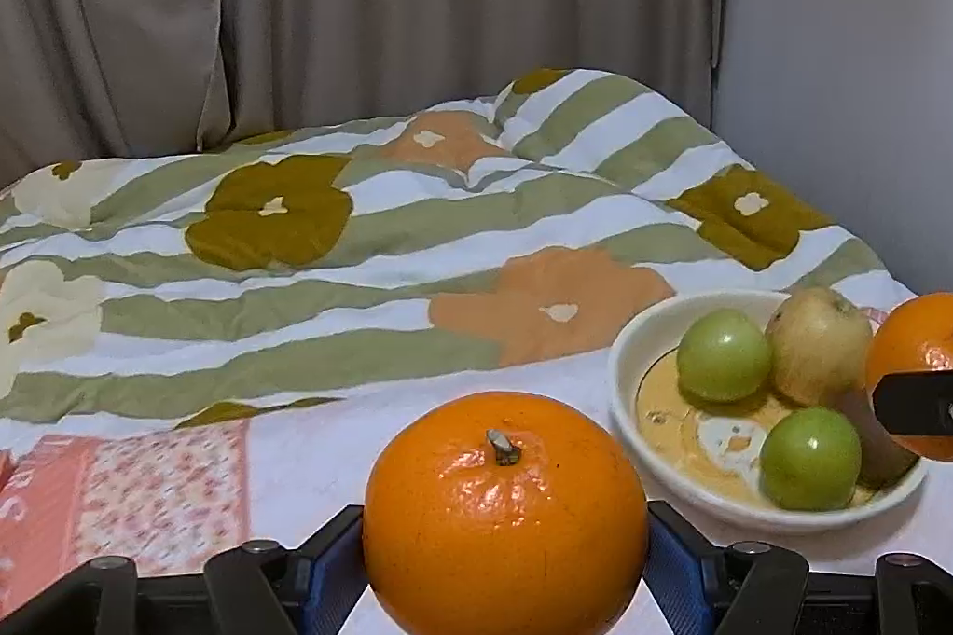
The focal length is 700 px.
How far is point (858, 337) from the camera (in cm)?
36.7
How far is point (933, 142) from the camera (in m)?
0.881
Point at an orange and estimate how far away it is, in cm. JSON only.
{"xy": [505, 510], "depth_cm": 11.8}
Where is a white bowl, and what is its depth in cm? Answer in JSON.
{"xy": [656, 333], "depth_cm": 42.6}
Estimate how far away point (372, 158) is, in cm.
98.5
